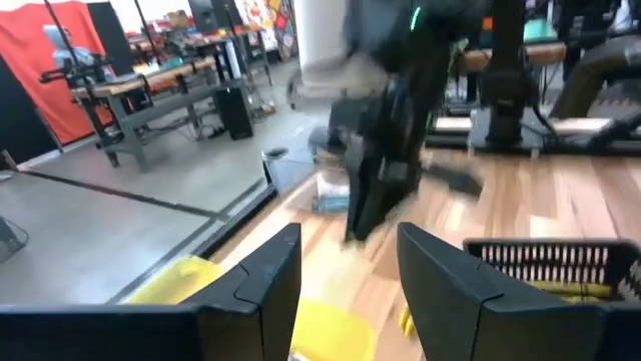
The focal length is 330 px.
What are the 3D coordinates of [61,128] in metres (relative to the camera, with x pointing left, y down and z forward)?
(3.315, -0.691, 4.078)

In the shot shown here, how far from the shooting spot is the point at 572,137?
1.935 ft

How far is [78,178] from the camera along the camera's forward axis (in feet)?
11.357

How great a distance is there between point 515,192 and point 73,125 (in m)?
5.146

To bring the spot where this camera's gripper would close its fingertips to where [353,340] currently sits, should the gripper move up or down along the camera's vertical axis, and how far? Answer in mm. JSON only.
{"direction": "down", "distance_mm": 119}

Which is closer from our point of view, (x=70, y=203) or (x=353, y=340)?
(x=353, y=340)

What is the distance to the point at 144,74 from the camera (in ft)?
10.435

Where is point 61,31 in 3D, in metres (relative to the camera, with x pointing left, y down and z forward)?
(2.758, -1.602, 3.395)

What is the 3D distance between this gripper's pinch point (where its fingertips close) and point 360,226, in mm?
214

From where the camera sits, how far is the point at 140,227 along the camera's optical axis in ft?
7.774

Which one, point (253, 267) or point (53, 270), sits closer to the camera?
point (253, 267)

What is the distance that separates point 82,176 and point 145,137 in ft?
2.564

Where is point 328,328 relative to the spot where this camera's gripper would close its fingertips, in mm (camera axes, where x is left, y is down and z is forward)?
(5, 116, 193)

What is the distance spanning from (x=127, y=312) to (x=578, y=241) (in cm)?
40.9

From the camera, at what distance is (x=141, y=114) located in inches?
126.03

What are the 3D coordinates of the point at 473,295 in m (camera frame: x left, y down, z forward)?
(-0.029, 0.022, 0.063)

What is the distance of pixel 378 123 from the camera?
26.6 cm

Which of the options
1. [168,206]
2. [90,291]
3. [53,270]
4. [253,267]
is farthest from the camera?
[168,206]

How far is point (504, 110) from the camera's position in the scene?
599mm

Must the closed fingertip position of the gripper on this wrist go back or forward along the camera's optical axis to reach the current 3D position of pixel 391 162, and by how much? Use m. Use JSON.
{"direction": "forward", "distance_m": 0.194}

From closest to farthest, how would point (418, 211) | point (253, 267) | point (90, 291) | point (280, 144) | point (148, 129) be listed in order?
point (253, 267), point (418, 211), point (280, 144), point (90, 291), point (148, 129)

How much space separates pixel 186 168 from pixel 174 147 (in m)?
0.819

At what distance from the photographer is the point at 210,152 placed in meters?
3.546

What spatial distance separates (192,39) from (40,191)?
7.626 ft

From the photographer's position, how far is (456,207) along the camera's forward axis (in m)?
0.504

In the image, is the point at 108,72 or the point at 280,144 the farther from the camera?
the point at 108,72

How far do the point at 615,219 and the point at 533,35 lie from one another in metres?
1.515
